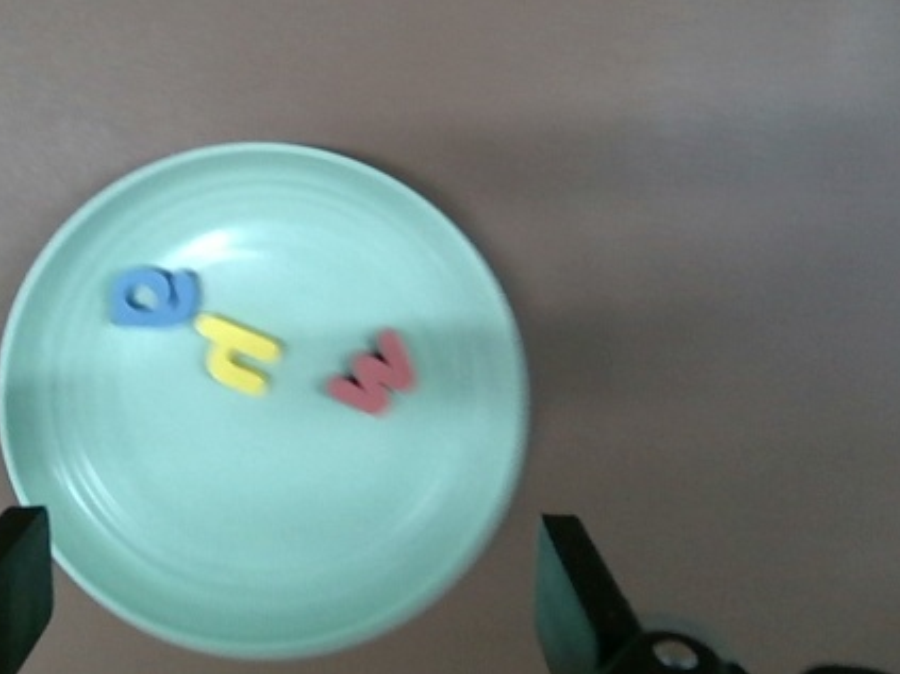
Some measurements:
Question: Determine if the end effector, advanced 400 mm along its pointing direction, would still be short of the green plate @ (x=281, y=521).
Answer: No.

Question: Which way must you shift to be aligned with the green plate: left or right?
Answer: left

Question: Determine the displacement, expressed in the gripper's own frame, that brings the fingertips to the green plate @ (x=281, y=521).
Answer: Left 17 mm / down 67 mm / forward 169 mm.

